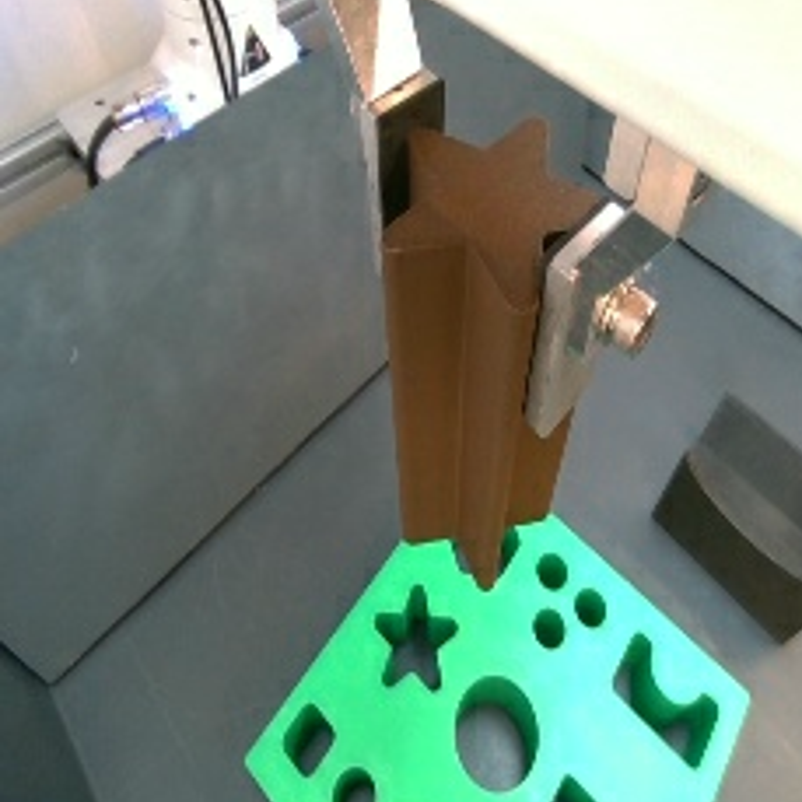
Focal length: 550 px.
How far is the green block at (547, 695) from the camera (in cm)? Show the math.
True size ≈ 29.6 cm
Edge pixels: (292, 695), (747, 695)
Size in pixels = 747 - 292 = 455 px
Distance from the camera = focal length · true size / size in pixels = 550 · 29.6 / 455 = 35.8 cm
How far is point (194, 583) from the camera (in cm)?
43.6
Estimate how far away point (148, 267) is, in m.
0.407
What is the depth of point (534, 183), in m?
0.138
